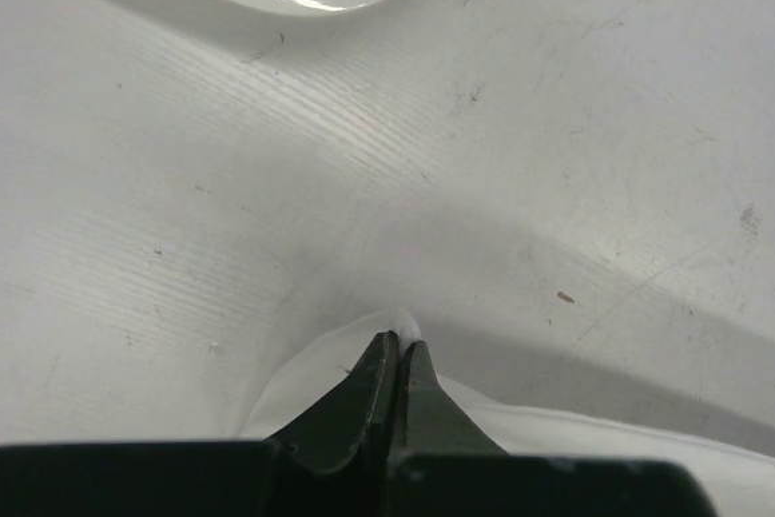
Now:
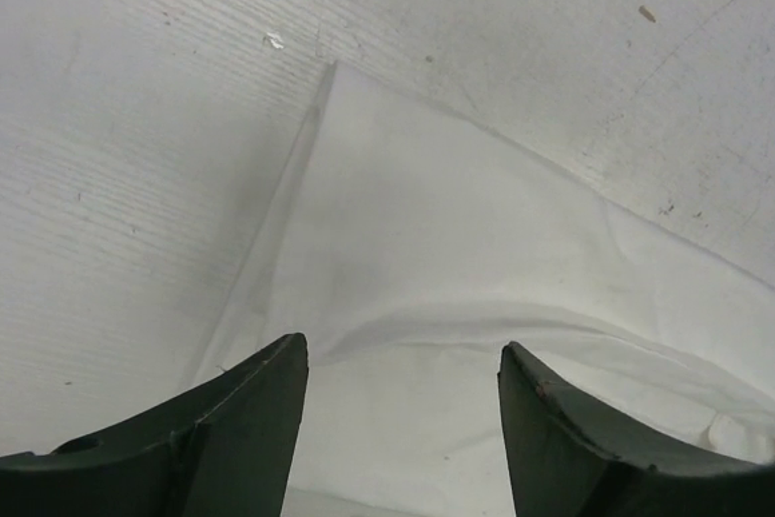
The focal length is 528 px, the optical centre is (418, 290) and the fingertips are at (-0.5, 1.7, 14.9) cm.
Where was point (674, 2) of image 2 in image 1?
[589, 287]
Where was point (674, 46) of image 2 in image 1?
[594, 319]
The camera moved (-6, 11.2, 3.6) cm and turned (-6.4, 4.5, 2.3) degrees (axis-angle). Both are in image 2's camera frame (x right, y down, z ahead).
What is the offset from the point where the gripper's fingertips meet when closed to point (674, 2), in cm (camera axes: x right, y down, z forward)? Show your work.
In image 1: (589, 287)
Lens distortion: small
With the camera's turn undone = (589, 287) rotated by (6.4, -4.5, -2.3) degrees = (544, 222)
Parallax in y = 222 - 2 = 220 px
Pixels from centre = 222 - 290 = -68 px
Depth = (focal length · move down - pixels from centre · move ahead) / parallax = (528 · 11.2 - (-68) · 3.6) / 220 = (5913.6 - (-244.8)) / 220 = 6158.4 / 220 = 28.0 cm
Right of the camera ≈ 13.8 cm
Down from the camera ≈ -15.6 cm
Offset = (right, down, depth) - fingertips = (13.8, -15.6, 28.0) - (-0.5, 1.7, 14.9) = (14.3, -17.3, 13.1) cm
Would the fingertips close on that exact spot? no
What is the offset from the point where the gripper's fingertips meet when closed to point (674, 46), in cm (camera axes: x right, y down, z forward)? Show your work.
In image 1: (594, 319)
Lens distortion: small
With the camera's turn undone = (594, 319) rotated by (6.4, -4.5, -2.3) degrees = (549, 254)
Parallax in y = 254 - 46 = 208 px
Pixels from centre = 254 - 290 = -36 px
Depth = (focal length · move down - pixels from centre · move ahead) / parallax = (528 · 11.2 - (-36) · 3.6) / 208 = (5913.6 - (-129.6)) / 208 = 6043.2 / 208 = 29.1 cm
Right of the camera ≈ 14.3 cm
Down from the camera ≈ -13.6 cm
Offset = (right, down, depth) - fingertips = (14.3, -13.6, 29.1) - (-0.5, 1.7, 14.9) = (14.8, -15.3, 14.2) cm
Would the fingertips close on that exact spot? no
